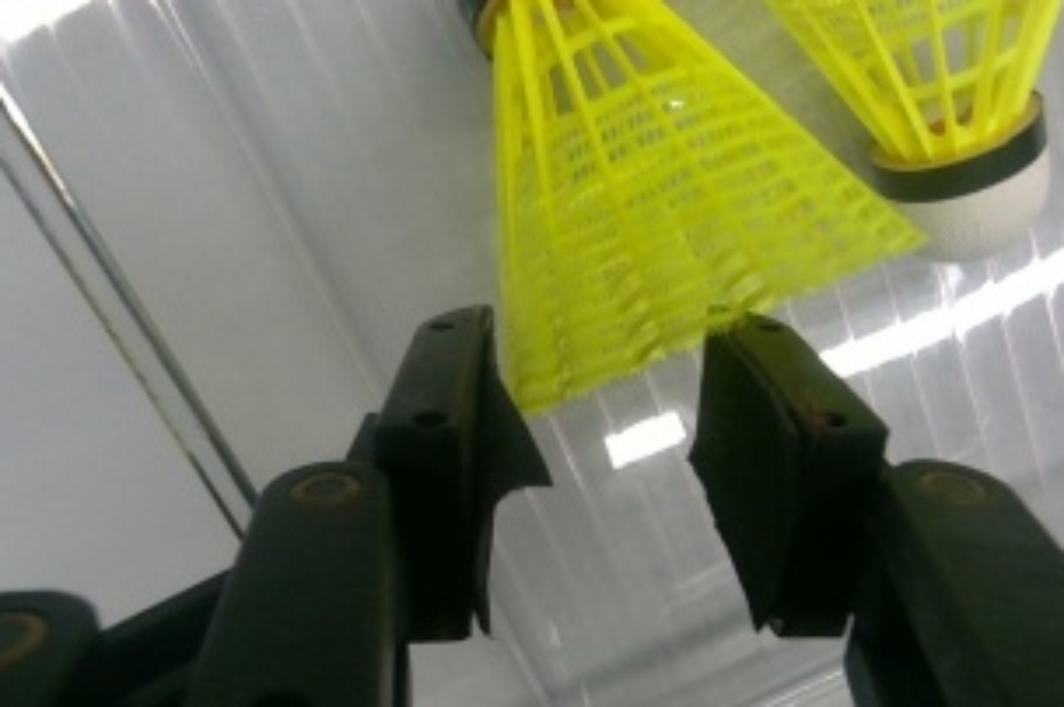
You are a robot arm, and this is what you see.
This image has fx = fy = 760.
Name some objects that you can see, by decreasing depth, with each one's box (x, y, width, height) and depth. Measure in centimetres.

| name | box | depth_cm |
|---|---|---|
| yellow shuttlecock | [462, 0, 458, 413] | 11.5 |
| yellow shuttlecock | [770, 0, 290, 262] | 11.4 |

